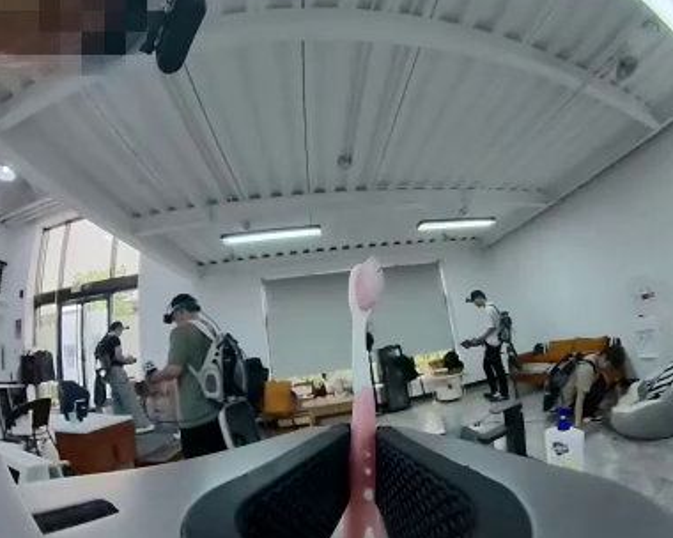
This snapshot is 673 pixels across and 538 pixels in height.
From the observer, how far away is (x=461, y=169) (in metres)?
2.830

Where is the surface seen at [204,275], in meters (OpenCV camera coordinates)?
(-2.474, 0.085, 4.791)

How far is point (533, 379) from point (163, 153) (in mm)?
5448

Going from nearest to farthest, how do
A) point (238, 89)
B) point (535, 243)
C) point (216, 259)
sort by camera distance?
point (238, 89), point (535, 243), point (216, 259)

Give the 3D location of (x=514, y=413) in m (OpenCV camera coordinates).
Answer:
(0.506, 0.406, 0.597)

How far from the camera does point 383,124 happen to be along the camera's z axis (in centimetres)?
215.7

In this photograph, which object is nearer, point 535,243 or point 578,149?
point 578,149

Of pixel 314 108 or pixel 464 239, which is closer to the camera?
pixel 314 108

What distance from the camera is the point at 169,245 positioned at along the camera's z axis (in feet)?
12.108

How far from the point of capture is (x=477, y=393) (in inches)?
157.07

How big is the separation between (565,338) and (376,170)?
3747 mm

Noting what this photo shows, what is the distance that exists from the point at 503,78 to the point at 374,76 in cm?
102.8

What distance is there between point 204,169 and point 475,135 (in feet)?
8.613

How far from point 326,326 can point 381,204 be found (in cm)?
259.5

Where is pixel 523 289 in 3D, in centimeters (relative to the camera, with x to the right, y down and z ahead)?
(333.6, 30.9, 410.9)

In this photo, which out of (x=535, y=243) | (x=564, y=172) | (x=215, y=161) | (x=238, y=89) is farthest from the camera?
(x=535, y=243)

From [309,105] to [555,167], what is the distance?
3149 mm

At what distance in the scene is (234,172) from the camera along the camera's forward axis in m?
2.540

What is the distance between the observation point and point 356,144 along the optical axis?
2.374m

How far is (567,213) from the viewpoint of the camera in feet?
10.098

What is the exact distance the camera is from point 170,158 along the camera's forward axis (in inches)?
85.31

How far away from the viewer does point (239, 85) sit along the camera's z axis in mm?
1647

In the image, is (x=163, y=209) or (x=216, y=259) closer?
(x=163, y=209)
